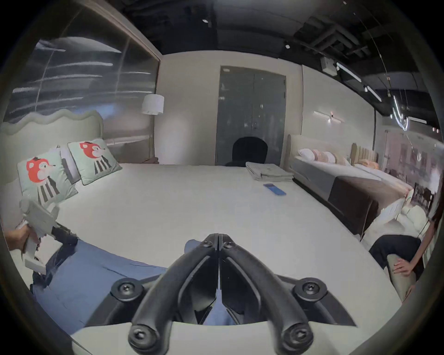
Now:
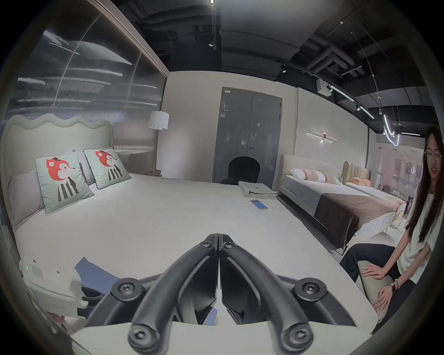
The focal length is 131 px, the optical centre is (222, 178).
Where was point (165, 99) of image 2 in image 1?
[160, 85]
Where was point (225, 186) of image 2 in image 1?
[231, 168]
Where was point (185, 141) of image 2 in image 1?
[183, 125]
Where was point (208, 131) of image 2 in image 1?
[208, 113]
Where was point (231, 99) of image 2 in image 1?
[230, 78]
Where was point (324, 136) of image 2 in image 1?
[331, 116]
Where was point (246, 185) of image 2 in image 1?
[256, 166]
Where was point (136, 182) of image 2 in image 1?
[128, 172]
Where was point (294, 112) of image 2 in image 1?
[299, 90]
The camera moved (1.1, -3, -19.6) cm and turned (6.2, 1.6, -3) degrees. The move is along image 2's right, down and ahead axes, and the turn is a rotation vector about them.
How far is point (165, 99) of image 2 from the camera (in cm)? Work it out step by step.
Same point in image 1: (160, 85)
Lens distortion: too large to triangulate
Depth by eye ≈ 255.6 cm
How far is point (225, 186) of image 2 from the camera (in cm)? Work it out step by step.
Same point in image 1: (231, 168)
Lens distortion: small
Corrected for the turn = (231, 168) rotated by (-6.2, -1.6, 3) degrees = (227, 183)
Parallax in y = 183 − 186 = -3 px, too small to triangulate
Depth by eye ≈ 128.0 cm
